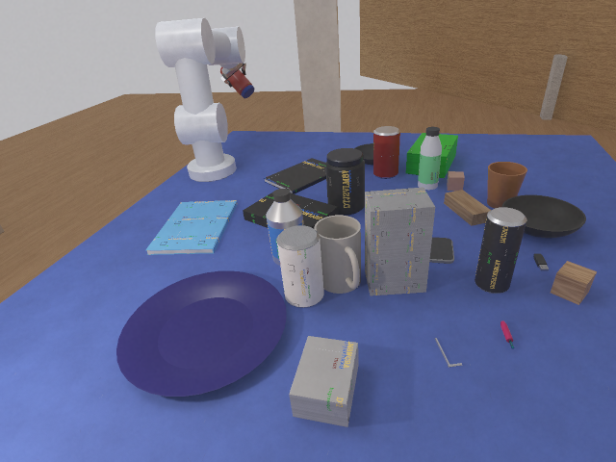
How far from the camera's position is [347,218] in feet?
2.123

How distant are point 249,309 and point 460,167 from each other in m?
0.711

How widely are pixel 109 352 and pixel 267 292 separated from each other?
0.253m

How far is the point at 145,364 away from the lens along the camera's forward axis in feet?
1.777

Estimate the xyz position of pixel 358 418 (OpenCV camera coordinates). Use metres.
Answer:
(0.061, 0.224, 0.461)

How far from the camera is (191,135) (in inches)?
40.67

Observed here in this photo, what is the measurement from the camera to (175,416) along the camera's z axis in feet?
1.583

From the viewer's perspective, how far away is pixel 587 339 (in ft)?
1.740

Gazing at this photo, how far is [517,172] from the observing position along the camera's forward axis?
83.0 cm

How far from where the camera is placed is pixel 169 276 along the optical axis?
728 mm

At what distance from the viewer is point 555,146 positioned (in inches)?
43.31

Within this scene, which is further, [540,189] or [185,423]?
[540,189]

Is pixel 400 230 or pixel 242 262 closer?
pixel 400 230

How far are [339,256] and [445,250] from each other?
23.0cm

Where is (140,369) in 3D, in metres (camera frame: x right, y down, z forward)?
(-0.232, 0.191, 0.532)

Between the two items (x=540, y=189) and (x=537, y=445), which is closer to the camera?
(x=537, y=445)

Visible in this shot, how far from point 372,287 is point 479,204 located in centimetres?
34.7
